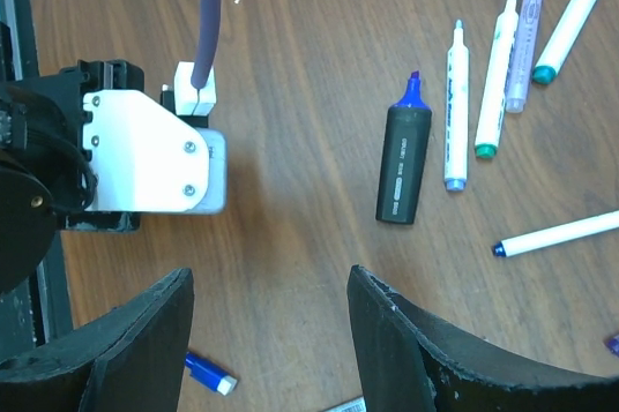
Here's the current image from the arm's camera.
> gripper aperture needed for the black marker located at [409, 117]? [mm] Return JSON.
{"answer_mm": 26}
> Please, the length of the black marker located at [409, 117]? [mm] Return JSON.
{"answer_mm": 98}
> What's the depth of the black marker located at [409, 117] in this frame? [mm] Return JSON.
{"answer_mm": 284}
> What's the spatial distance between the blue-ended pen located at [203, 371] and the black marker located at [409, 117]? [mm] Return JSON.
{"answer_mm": 216}
